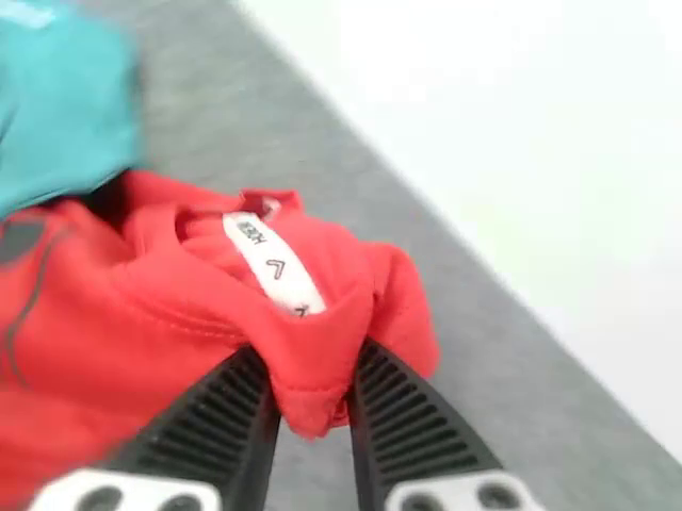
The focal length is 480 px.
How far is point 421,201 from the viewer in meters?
0.395

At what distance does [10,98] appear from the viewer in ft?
0.930

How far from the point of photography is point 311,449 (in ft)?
1.020

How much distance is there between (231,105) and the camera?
0.354 metres

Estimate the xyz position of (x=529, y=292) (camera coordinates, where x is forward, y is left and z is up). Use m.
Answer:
(0.416, -0.154, -0.031)

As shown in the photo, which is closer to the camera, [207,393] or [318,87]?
[207,393]

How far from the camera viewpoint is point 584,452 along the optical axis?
1.284 ft

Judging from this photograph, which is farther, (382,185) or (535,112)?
(382,185)

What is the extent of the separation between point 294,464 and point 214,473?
241 mm

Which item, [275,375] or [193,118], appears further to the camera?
[193,118]

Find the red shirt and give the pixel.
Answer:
(161, 309)

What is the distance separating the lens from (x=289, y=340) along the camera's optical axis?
0.370ft

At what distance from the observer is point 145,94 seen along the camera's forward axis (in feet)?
1.090

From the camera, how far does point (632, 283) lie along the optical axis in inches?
14.16

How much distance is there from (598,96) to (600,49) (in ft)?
0.092

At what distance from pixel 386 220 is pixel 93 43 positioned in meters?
0.239

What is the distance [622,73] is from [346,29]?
0.686 feet

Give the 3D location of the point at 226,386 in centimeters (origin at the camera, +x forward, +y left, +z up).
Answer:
(10.0, 2.6, -2.7)
